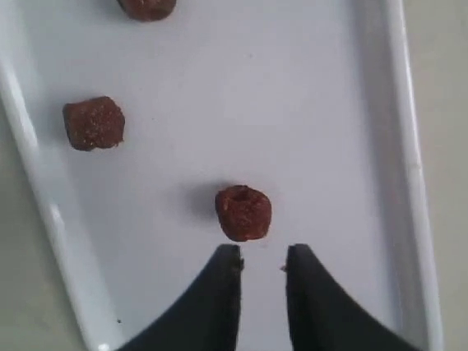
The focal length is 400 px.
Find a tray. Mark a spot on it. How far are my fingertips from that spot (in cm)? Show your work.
Where the fingertips would meet: at (267, 276), depth ≈ 12.0 cm
Tray: at (329, 103), depth ≈ 17.8 cm
Forward = object depth − fingertip depth = 17.8 − 12.0 = 5.8 cm
Right of the fingertips ≈ 2.8 cm
Down from the fingertips ≈ -5.9 cm
Total distance = √(forward² + right² + down²) = √(5.8² + 2.8² + (-5.9)²) = 8.7 cm
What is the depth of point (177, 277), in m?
0.221
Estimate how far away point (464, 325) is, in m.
0.192
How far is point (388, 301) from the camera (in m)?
0.197
